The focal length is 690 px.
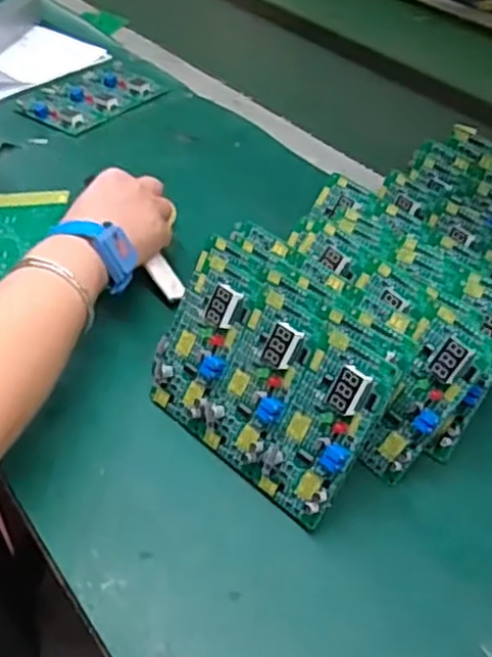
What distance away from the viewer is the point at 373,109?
1.165m

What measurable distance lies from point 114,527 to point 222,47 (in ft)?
3.558

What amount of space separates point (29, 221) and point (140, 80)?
0.958ft

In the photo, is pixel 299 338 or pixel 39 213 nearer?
pixel 299 338

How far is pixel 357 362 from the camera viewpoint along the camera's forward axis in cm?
37.0

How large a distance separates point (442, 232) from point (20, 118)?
49.8 centimetres

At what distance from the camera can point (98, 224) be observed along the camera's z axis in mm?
497

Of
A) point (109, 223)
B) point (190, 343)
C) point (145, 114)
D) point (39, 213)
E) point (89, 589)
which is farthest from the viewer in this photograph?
point (145, 114)

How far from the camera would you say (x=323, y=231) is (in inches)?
17.80

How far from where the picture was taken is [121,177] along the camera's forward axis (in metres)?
0.538

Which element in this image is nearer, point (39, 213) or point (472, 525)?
point (472, 525)

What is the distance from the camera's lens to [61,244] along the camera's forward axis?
0.474 m

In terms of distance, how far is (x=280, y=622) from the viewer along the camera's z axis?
1.136 feet

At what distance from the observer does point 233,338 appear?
0.421 metres

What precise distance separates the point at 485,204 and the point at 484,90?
1.810 ft

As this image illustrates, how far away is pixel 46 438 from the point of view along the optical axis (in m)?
0.448

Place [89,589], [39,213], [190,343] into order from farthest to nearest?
[39,213], [190,343], [89,589]

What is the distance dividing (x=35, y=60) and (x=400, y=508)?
781mm

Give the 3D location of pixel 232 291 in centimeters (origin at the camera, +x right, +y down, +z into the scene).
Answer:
(-0.8, -2.2, 41.6)

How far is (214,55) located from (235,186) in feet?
2.388

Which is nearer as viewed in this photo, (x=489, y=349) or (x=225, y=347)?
(x=489, y=349)

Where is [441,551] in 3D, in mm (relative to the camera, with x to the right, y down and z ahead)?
(110, 125, 372)

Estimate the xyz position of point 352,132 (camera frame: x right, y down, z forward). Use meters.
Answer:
(0.181, -0.330, 1.183)
